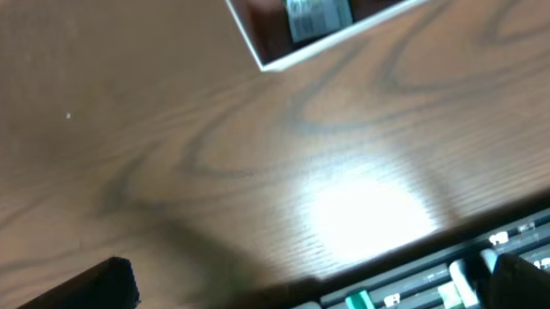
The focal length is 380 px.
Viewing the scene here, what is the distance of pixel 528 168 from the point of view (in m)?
0.329

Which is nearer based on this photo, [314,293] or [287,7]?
[287,7]

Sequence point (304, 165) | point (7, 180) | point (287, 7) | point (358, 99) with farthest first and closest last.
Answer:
point (7, 180) → point (304, 165) → point (358, 99) → point (287, 7)

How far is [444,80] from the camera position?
324 mm

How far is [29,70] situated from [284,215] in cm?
29.0

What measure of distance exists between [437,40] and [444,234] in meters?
0.184

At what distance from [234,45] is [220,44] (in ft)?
0.043

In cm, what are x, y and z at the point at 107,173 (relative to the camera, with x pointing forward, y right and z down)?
(39.6, -17.0, 1.9)

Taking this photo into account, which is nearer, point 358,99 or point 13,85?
point 358,99

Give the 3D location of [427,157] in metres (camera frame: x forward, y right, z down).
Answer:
(0.341, 0.143, 0.003)

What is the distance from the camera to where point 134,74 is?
0.368 metres

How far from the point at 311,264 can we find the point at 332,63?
20.0 centimetres

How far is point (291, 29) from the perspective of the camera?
0.308 m

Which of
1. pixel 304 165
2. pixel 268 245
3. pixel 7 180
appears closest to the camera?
pixel 304 165

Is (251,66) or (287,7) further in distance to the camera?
(251,66)

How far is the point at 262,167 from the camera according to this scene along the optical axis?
0.369 meters

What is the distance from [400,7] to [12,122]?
391mm

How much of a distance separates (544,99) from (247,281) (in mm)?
336

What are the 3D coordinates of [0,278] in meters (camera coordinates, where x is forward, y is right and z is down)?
(0.443, -0.304, 0.138)

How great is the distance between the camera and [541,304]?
2.61 inches

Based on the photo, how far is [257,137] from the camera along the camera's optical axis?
1.191ft

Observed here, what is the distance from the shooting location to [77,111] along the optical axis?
0.386 m

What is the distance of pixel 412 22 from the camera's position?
12.52 inches
